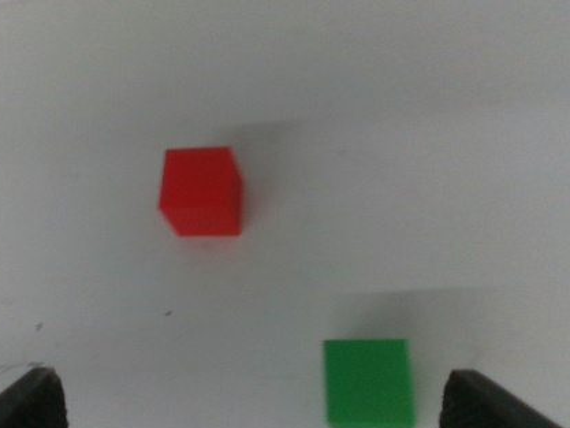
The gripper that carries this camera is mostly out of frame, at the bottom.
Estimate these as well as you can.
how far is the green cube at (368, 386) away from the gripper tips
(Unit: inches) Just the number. 9.9
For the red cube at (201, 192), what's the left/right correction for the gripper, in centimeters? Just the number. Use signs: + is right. -1.9
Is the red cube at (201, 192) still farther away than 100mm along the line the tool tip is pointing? yes
